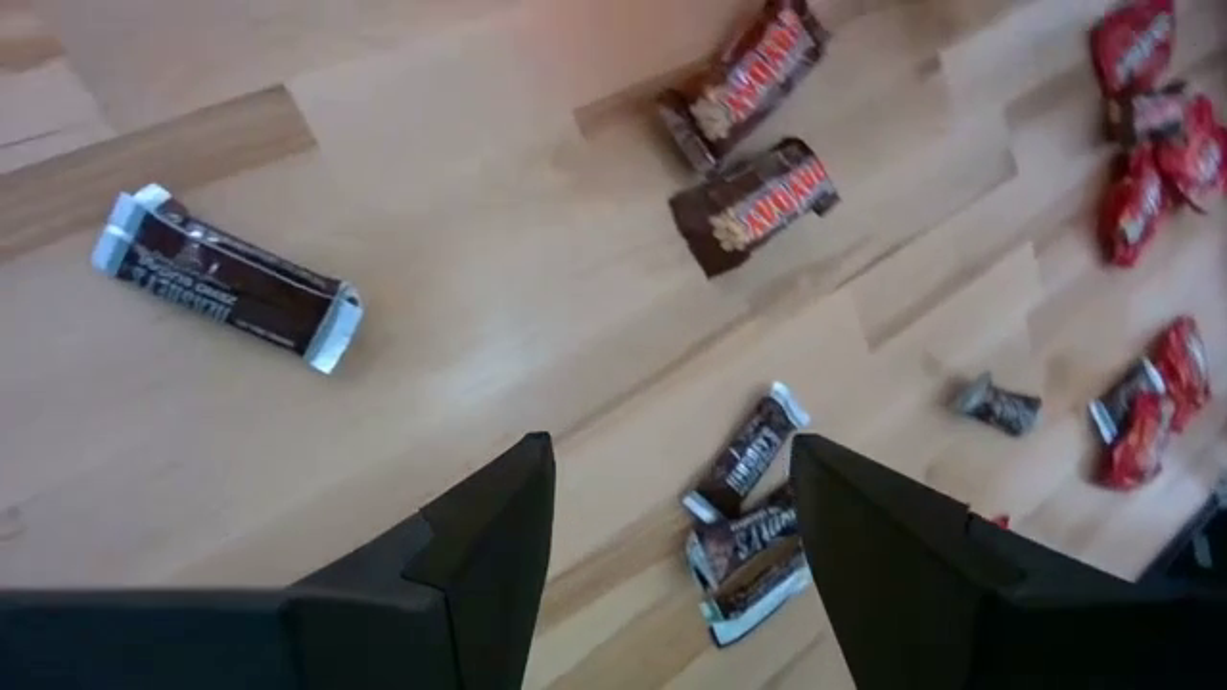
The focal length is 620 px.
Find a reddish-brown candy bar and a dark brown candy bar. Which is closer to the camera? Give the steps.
Reddish-brown candy bar: at (1135, 200), depth ≈ 41.7 cm
Dark brown candy bar: at (731, 213), depth ≈ 27.2 cm
Comparison: 27.2 < 41.7
Closer to the camera: dark brown candy bar
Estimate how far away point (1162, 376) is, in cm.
47.0
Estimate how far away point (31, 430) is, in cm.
19.0
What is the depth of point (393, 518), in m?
0.24
